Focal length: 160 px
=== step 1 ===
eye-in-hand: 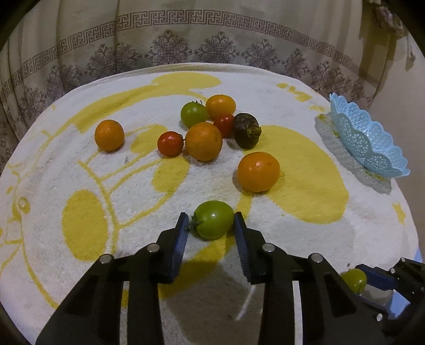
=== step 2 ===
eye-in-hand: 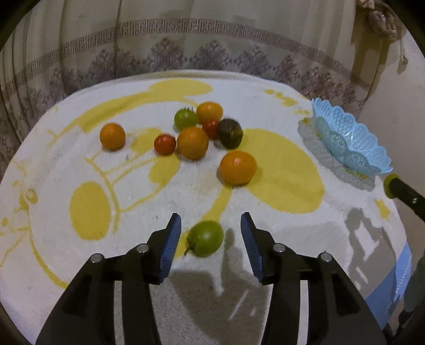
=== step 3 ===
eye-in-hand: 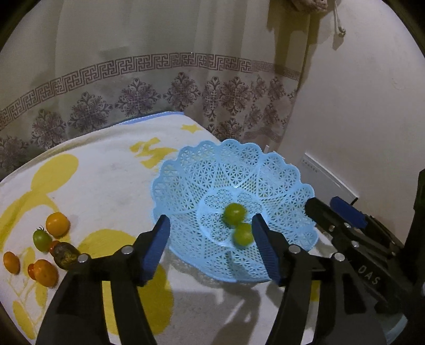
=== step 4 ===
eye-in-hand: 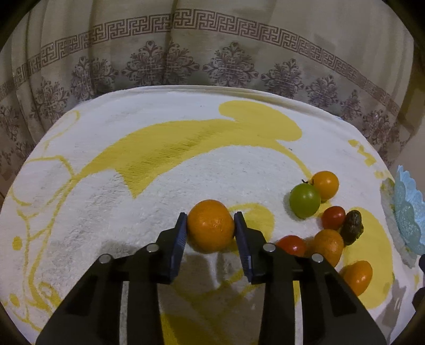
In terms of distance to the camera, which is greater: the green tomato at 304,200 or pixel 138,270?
the green tomato at 304,200
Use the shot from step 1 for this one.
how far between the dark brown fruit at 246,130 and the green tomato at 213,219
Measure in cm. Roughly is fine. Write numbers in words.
ten centimetres
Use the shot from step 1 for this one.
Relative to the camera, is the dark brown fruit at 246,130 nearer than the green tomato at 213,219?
no
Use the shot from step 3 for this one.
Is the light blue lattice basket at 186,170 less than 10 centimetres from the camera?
no
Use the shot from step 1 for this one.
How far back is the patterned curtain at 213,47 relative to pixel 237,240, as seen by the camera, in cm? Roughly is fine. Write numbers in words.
twenty-eight centimetres
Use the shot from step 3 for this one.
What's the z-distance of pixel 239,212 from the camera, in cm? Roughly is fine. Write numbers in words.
twenty-one centimetres
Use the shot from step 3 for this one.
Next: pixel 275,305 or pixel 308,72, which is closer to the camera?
pixel 275,305
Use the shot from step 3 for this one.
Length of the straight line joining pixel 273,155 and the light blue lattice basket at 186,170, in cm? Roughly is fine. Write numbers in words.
fourteen centimetres
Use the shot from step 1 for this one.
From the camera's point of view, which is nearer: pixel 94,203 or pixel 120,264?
pixel 120,264
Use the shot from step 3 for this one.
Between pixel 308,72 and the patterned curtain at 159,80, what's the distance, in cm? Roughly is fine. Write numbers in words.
seventy-four centimetres
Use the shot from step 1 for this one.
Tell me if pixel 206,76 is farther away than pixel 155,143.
yes
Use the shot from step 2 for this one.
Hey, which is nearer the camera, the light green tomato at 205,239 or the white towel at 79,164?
the light green tomato
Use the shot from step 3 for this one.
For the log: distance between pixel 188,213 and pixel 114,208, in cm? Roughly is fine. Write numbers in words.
twelve centimetres
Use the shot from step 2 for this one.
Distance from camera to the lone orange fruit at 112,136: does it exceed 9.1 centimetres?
yes
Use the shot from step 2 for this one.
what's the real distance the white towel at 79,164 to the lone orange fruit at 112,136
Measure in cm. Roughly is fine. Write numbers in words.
six centimetres
